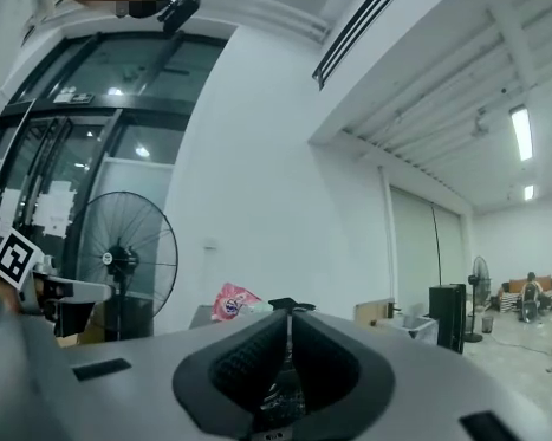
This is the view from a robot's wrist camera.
### Quick one: depth of pixel (x=435, y=219)? [m] Digits only.
2.80

### 1 m — is the pink detergent bag located at (x=229, y=300) closer than that to the camera?
yes

### How distant is the pink detergent bag located at (x=229, y=300) from pixel (x=435, y=219)? [m] Digits only.
3.99

### Work out how far pixel (x=220, y=75) is from the camera's viewpoint. [m] Digits only.
1.68

### For this image, determine the depth of pixel (x=382, y=206). [m] Digits only.
2.03

### Which is nearer to the camera, would you say: pixel (x=450, y=218) or pixel (x=409, y=272)?
pixel (x=409, y=272)

### Give me the range from the camera to pixel (x=364, y=307). [m] Digits only.
1.60

